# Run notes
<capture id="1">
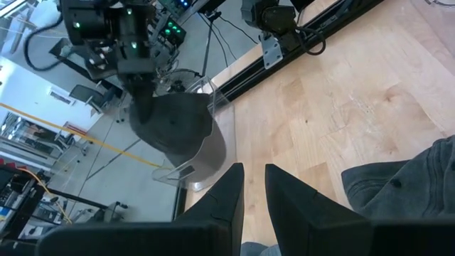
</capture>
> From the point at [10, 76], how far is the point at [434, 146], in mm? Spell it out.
six thousand five hundred eighty-three millimetres
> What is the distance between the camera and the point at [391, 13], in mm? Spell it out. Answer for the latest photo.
four hundred seventeen millimetres
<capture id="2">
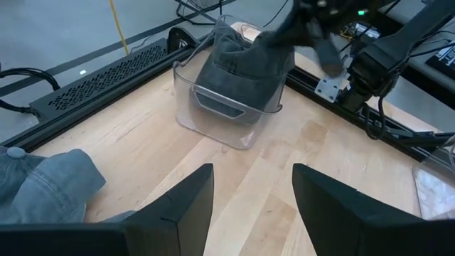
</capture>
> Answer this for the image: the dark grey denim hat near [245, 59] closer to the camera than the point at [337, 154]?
yes
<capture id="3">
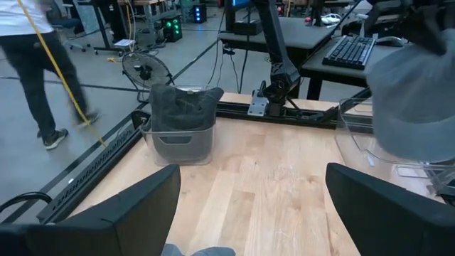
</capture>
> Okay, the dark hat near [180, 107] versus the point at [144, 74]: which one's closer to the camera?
the dark hat near [180, 107]
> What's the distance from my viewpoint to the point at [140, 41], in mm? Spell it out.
four thousand eight hundred eight millimetres
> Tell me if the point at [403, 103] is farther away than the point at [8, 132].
no
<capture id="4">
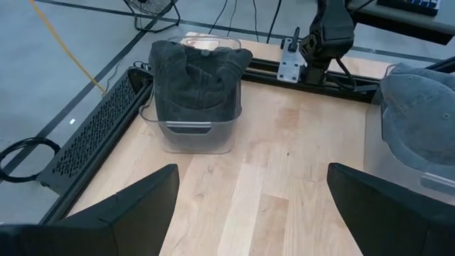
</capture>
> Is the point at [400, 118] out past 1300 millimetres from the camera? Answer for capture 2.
no
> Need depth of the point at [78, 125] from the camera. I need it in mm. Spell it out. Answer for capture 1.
five thousand four hundred seventy-six millimetres
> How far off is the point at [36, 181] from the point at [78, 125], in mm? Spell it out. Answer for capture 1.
three thousand seven hundred twenty-two millimetres
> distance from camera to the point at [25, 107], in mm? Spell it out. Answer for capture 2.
one thousand two hundred fifty-eight millimetres
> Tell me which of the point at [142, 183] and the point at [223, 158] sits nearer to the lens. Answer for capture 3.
the point at [142, 183]
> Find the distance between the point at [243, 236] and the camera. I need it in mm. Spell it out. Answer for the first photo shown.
three hundred ninety-eight millimetres
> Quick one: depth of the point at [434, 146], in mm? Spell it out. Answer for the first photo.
two hundred thirty-five millimetres
